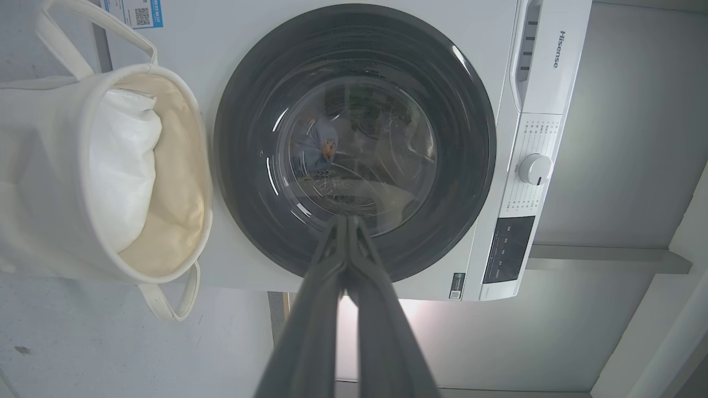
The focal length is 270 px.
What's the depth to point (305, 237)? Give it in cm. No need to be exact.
52
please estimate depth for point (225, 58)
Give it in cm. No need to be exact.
45
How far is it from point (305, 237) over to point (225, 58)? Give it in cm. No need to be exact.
34
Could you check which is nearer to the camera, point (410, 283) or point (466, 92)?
point (466, 92)
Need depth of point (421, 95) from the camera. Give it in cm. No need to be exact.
45
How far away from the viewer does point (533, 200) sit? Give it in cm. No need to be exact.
49
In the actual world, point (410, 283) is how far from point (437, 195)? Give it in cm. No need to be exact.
21
